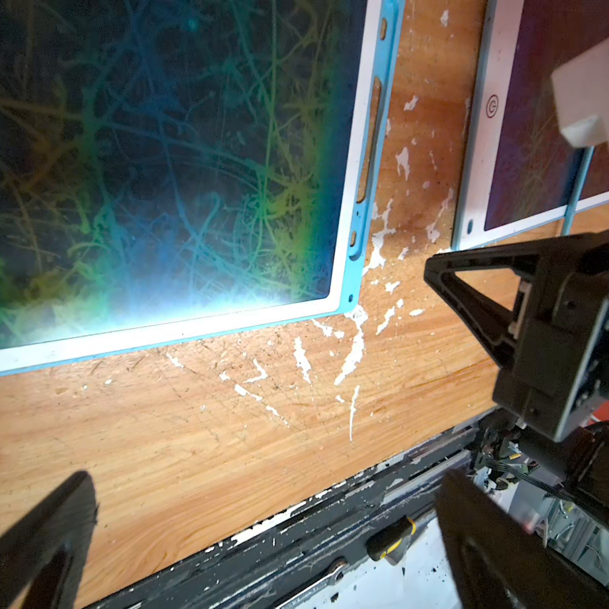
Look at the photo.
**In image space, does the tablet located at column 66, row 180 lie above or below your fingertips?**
above

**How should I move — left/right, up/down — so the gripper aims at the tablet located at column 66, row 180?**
0.074 m left, 0.067 m up

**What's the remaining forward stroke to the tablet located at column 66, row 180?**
0.071 m

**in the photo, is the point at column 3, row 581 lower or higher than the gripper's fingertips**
lower

